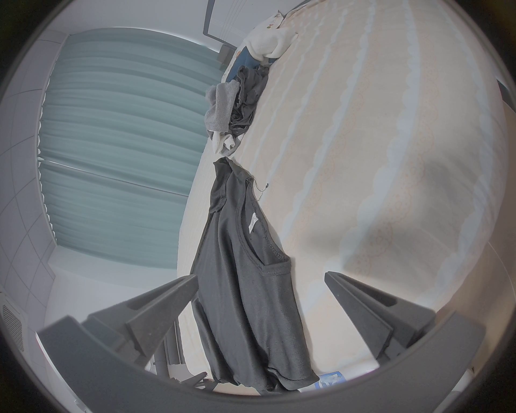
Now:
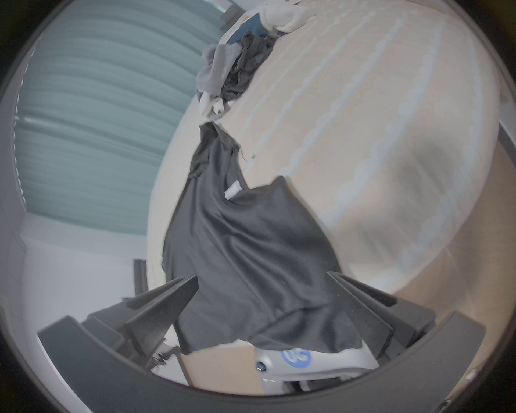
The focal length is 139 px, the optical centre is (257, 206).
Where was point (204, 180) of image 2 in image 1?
[224, 214]
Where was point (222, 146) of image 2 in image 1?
[236, 179]
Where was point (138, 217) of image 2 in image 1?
[168, 251]
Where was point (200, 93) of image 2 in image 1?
[211, 132]
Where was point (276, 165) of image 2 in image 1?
[290, 191]
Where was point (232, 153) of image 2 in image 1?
[246, 185]
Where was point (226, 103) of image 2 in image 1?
[236, 138]
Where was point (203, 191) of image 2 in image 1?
[224, 225]
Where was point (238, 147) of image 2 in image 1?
[251, 178]
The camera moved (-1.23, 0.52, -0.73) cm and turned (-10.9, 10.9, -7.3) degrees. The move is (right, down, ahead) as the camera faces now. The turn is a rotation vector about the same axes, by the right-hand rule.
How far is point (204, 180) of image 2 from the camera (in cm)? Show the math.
Match in image 1: (224, 214)
Lens distortion: small
Without the rotation = (224, 214) rotated by (10.9, -10.9, 7.3) degrees = (195, 181)
Disparity in x = 195 - 204 = -9 px, too small to triangulate
Estimated depth ~ 31.3 cm
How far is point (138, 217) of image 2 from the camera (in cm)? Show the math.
Match in image 1: (168, 251)
Lens distortion: too large to triangulate
Estimated depth ~ 185.0 cm
